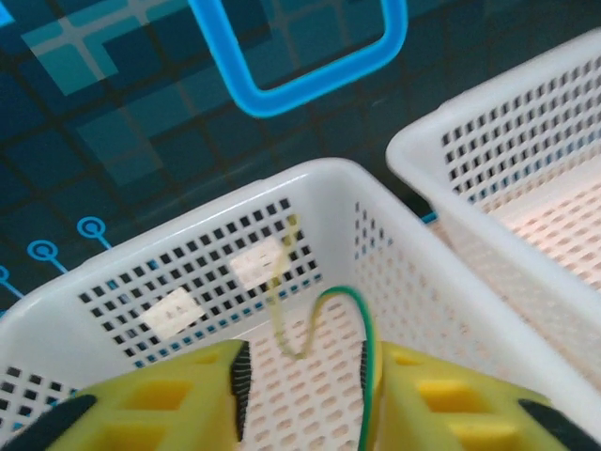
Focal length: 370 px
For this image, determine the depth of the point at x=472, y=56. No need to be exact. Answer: 28 cm.
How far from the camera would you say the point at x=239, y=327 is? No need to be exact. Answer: 29 cm.
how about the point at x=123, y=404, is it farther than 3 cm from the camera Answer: Yes.
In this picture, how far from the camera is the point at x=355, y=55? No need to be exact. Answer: 25 cm.
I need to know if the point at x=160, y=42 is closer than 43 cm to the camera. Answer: Yes.
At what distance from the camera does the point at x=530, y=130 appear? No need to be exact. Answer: 28 cm.
